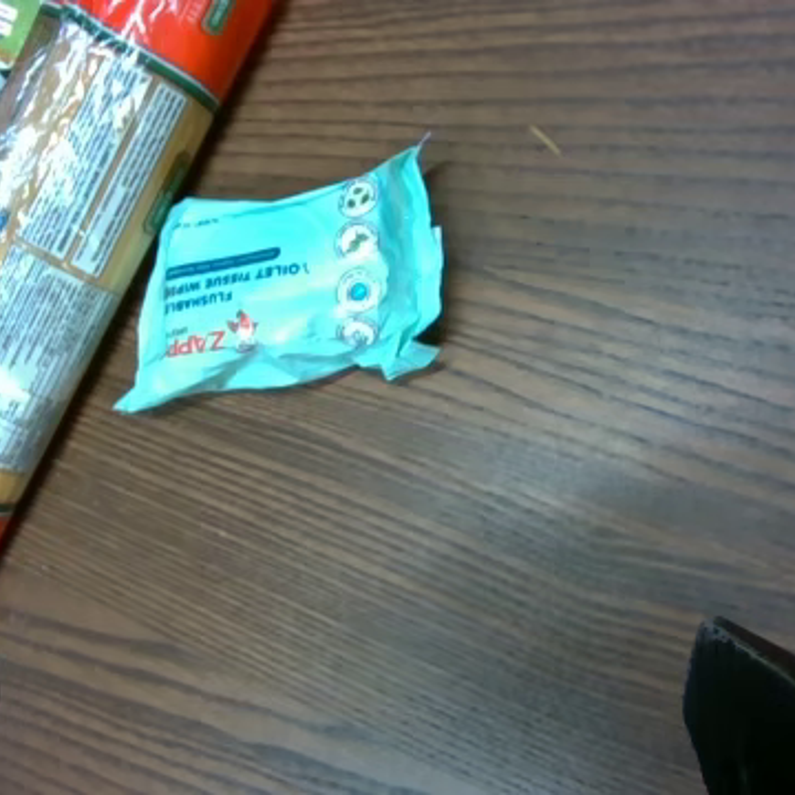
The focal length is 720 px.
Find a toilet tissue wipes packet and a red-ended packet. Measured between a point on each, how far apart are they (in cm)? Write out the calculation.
Toilet tissue wipes packet: pixel (294, 279), depth ≈ 22.9 cm
Red-ended packet: pixel (109, 100), depth ≈ 25.5 cm
Offset in the image plane ≈ 9.7 cm
Depth offset = 25.5 - 22.9 = 2.6 cm
Total distance = sqrt(offset in the image plane^2 + depth offset^2) = sqrt(9.7^2 + 2.6^2) = 10.0 cm
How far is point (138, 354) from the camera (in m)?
0.29
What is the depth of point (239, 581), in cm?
26.4
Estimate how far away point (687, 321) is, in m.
0.22
